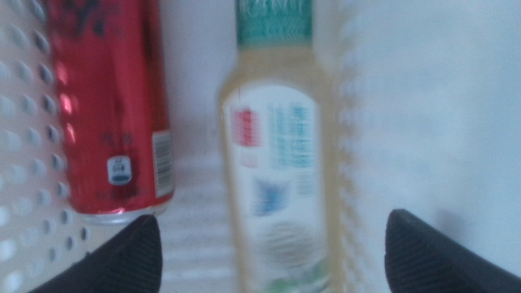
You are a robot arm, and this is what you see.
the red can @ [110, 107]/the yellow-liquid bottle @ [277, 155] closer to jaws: the yellow-liquid bottle
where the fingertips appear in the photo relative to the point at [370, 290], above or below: above
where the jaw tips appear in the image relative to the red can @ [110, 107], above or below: below
